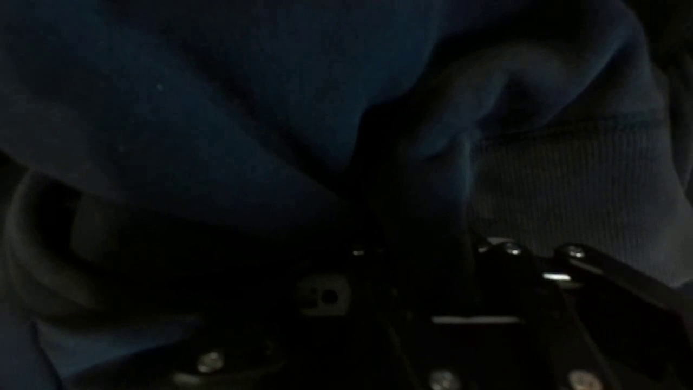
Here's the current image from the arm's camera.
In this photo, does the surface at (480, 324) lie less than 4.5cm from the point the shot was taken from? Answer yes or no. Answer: No
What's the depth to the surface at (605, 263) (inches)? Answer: Roughly 4.5in
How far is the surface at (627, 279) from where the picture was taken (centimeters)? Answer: Roughly 10.9cm
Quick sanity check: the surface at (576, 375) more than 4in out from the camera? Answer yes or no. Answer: No
